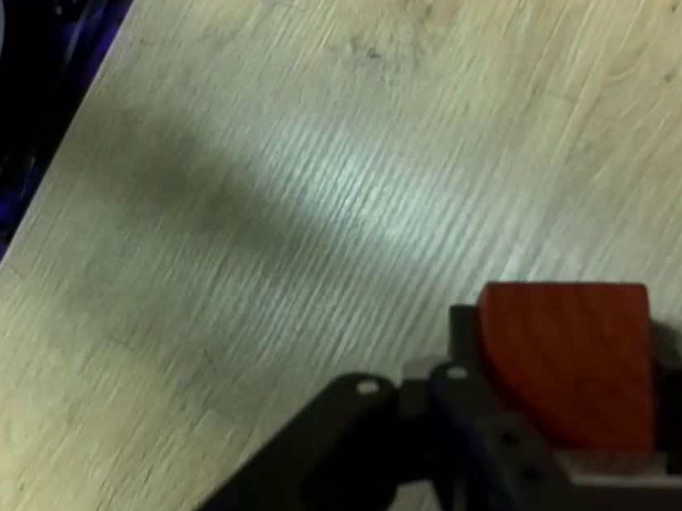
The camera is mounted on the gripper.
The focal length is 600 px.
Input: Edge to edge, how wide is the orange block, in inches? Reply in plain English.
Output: A grasp on the orange block requires a jaw opening of about 1.5 inches.
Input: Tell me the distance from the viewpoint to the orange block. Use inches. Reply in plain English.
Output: The orange block appears at a camera distance of 5.6 inches.
